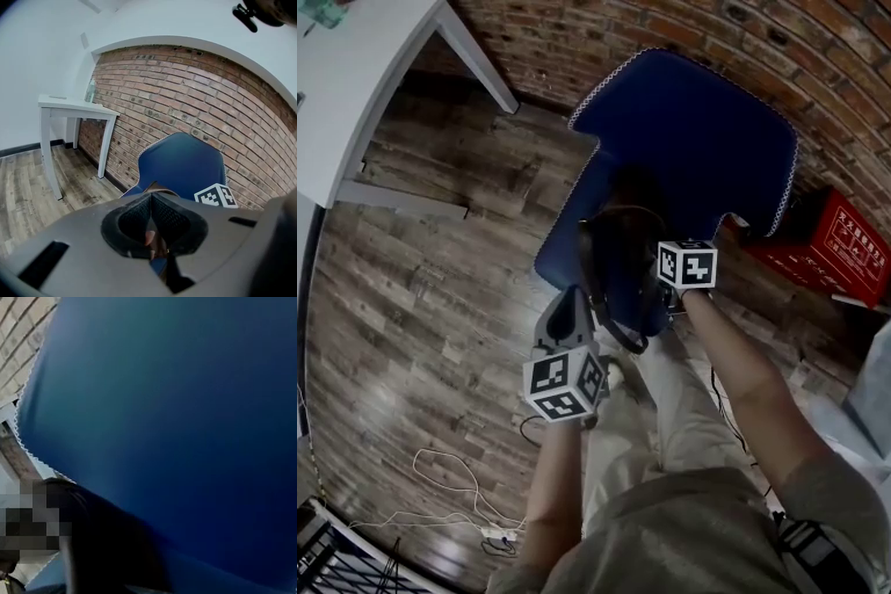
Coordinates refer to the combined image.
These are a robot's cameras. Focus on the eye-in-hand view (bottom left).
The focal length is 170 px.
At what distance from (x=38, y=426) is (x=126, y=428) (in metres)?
0.154

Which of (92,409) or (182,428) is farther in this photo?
(92,409)

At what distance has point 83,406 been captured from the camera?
203 mm

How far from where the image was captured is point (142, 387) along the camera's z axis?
0.164 m

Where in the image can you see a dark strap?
(70,583)

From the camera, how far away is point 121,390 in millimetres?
175

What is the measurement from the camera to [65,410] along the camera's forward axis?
0.218 m

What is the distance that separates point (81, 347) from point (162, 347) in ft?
0.315

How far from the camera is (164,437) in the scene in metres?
0.172

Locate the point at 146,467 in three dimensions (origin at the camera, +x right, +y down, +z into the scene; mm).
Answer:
(-1, 23, 193)

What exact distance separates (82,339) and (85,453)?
0.455 ft

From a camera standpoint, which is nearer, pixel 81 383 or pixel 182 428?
pixel 182 428

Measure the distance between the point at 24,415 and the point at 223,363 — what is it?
26.3 centimetres

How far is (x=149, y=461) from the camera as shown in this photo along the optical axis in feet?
0.618

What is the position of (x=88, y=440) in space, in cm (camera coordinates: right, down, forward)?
(-7.4, -0.9, 21.9)

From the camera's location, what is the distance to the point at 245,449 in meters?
0.146

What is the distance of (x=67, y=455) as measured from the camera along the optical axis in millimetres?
247

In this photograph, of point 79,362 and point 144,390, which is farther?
point 79,362
